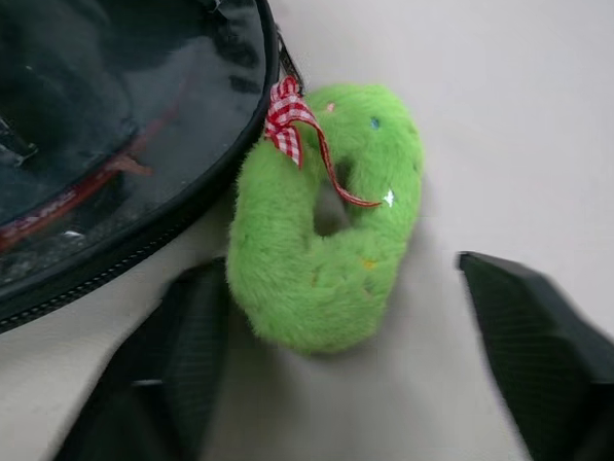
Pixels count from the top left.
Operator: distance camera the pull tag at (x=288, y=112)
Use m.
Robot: 0.096 m
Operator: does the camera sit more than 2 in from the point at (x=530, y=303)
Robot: Yes
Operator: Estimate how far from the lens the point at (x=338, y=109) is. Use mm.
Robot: 109 mm
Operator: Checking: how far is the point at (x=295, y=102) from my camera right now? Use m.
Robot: 0.097 m
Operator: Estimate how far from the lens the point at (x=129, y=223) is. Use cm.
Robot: 8.9 cm
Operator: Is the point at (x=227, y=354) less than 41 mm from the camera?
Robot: No
